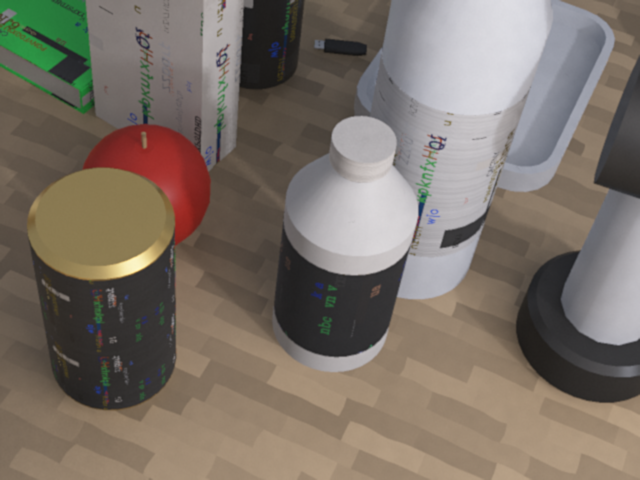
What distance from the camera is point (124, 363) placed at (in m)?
0.521

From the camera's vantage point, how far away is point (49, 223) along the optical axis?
47.6 cm

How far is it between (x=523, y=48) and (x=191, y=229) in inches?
8.62

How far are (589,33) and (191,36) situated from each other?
1.114 feet

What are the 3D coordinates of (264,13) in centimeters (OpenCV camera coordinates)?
(-3.4, -14.0, 66.2)

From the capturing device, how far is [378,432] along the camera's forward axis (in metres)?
0.565

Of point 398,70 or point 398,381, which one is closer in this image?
point 398,70

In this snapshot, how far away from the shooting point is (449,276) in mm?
614

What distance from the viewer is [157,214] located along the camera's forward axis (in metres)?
0.486

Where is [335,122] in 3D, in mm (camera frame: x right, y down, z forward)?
(10, -78, 708)

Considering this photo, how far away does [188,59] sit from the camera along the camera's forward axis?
595 mm

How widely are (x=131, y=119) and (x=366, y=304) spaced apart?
219 millimetres

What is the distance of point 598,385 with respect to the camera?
22.55 inches

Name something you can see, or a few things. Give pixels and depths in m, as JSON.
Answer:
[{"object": "plug", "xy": [341, 47], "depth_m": 0.747}, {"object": "can", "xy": [106, 285], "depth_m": 0.469}]

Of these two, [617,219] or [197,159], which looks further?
[197,159]

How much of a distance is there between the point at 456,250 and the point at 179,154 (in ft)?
0.533

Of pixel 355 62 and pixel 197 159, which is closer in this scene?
pixel 197 159

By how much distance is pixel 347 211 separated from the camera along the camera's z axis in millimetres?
500
